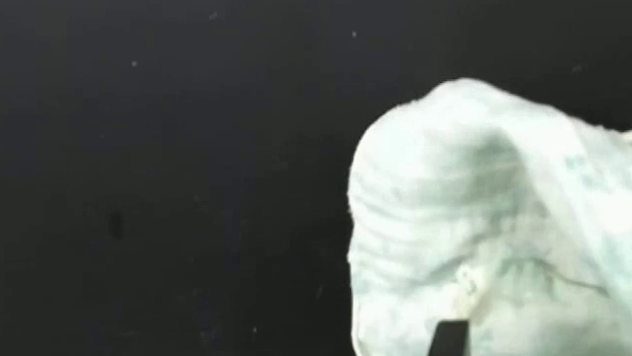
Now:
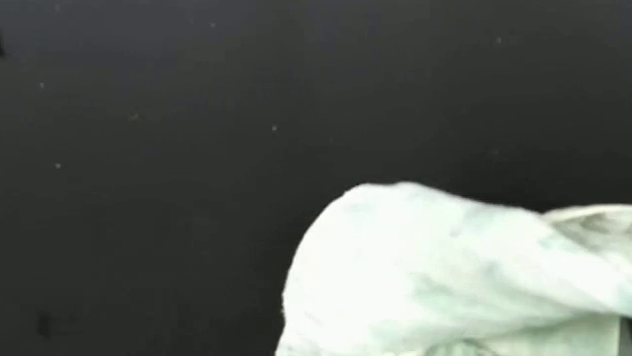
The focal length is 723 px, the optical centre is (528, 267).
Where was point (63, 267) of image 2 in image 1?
[135, 167]
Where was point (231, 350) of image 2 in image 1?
[298, 258]
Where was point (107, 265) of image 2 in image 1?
[179, 168]
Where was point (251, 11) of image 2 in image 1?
out of view
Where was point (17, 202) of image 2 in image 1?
[91, 99]
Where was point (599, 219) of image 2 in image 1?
out of view
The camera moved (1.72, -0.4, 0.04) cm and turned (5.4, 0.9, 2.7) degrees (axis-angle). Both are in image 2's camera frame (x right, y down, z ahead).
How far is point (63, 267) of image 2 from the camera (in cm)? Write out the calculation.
In image 1: (135, 167)
Lens distortion: small
Without the rotation = (135, 167) rotated by (-5.4, -0.9, -2.7) degrees = (120, 254)
Parallax in x = 120 − 63 = 57 px
Pixels from centre = 120 − 528 = -408 px
Depth = (focal length × move right − pixels from centre × move ahead) ÷ parallax = (723 × 1.72 − (-408) × 0.04) ÷ 57 = (1243.56 − (-16.32)) ÷ 57 = 1259.88 ÷ 57 = 22.1 cm
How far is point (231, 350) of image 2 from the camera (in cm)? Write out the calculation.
In image 1: (298, 258)
Lens distortion: small
Without the rotation = (298, 258) rotated by (-5.4, -0.9, -2.7) degrees = (286, 338)
Parallax in x = 286 − 231 = 55 px
Pixels from centre = 286 − 528 = -242 px
Depth = (focal length × move right − pixels from centre × move ahead) ÷ parallax = (723 × 1.72 − (-242) × 0.04) ÷ 55 = (1243.56 − (-9.68)) ÷ 55 = 1253.24 ÷ 55 = 22.8 cm
